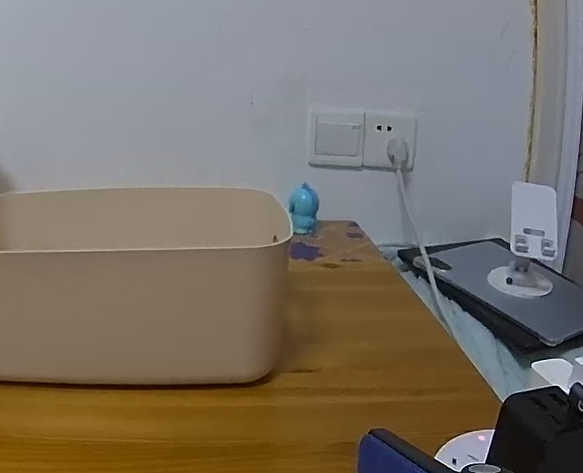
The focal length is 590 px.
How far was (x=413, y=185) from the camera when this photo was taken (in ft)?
3.116

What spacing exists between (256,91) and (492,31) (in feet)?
1.337

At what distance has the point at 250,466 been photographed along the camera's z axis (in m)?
0.353

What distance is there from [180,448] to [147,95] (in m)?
0.607

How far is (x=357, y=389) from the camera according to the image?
45.1cm

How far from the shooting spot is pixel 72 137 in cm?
83.8

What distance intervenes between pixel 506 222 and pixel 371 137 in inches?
11.67

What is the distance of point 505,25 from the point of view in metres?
0.895

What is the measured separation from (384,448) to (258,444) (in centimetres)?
27.4

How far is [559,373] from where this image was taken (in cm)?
30.3

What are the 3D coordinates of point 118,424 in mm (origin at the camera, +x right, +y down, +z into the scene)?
(-118, 131, 384)

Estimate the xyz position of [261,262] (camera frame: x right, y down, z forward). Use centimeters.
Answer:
(-2.1, 1.8, 40.5)

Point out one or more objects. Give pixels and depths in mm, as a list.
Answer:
- dark tablet (538, 308): 734 mm
- phone stand (530, 249): 730 mm

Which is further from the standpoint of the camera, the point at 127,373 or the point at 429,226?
the point at 429,226

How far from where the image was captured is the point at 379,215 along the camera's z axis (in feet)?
3.132

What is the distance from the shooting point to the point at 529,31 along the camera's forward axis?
0.904 metres

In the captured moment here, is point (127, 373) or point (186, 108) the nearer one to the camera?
point (127, 373)

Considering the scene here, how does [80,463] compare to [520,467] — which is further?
[80,463]
